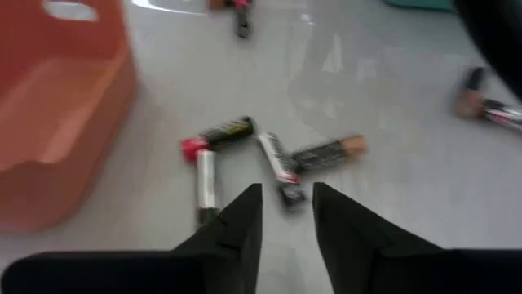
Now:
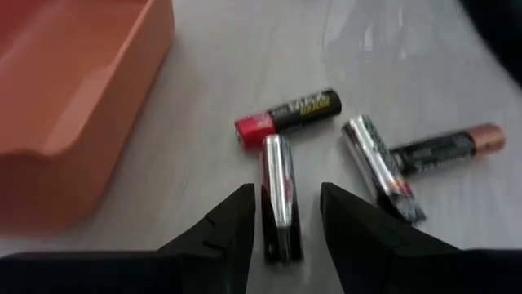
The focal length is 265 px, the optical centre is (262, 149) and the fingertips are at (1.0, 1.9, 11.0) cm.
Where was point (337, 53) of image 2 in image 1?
[257, 88]
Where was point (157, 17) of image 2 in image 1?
[124, 71]
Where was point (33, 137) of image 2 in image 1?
[33, 153]
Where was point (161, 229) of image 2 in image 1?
[127, 222]
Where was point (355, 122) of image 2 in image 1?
[262, 136]
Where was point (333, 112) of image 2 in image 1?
[249, 131]
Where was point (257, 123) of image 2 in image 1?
[196, 143]
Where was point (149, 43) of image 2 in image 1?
[118, 90]
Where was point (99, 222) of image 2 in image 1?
[80, 220]
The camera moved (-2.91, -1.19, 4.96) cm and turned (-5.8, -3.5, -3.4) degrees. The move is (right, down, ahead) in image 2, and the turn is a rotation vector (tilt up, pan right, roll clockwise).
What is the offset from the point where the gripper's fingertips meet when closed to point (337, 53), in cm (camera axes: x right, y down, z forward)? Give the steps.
In image 1: (257, 88)
Lens distortion: small
With the camera's turn undone = (257, 88) rotated by (5.8, 3.5, 3.4) degrees = (278, 59)
Parallax in x = 278 - 337 = -59 px
Pixels from centre = 278 - 262 = 16 px
Depth = (focal length * move right - pixels from centre * move ahead) / parallax = (265 * (-2.91) - 16 * 4.96) / (-59) = (-771.15 - 79.36) / (-59) = -850.51 / (-59) = 14.4 cm
Right of the camera = (x - centre x) * depth / focal length = (337 - 262) * 14.4 / 265 = 4.1 cm
Down from the camera = (y - centre y) * depth / focal length = (53 - 149) * 14.4 / 265 = -5.2 cm
Offset = (right, down, depth) - fingertips = (4.1, -5.2, 14.4) - (1.0, 1.9, 11.0) = (3.1, -7.1, 3.4) cm
Is that point where the fingertips would close? no
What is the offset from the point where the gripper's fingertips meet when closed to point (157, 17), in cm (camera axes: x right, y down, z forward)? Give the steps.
In image 1: (124, 71)
Lens distortion: small
With the camera's turn undone = (124, 71) rotated by (5.8, 3.5, 3.4) degrees = (145, 36)
Parallax in y = 36 - 17 = 19 px
Pixels from centre = 36 - 149 = -113 px
Depth = (focal length * move down - pixels from centre * move ahead) / parallax = (265 * (-1.19) - (-113) * 4.96) / 19 = (-315.35 - (-560.48)) / 19 = 245.13 / 19 = 12.9 cm
Right of the camera = (x - centre x) * depth / focal length = (157 - 262) * 12.9 / 265 = -5.1 cm
Down from the camera = (y - centre y) * depth / focal length = (17 - 149) * 12.9 / 265 = -6.4 cm
Offset = (right, down, depth) - fingertips = (-5.1, -6.4, 12.9) - (1.0, 1.9, 11.0) = (-6.1, -8.3, 1.9) cm
Is that point where the fingertips would close? no
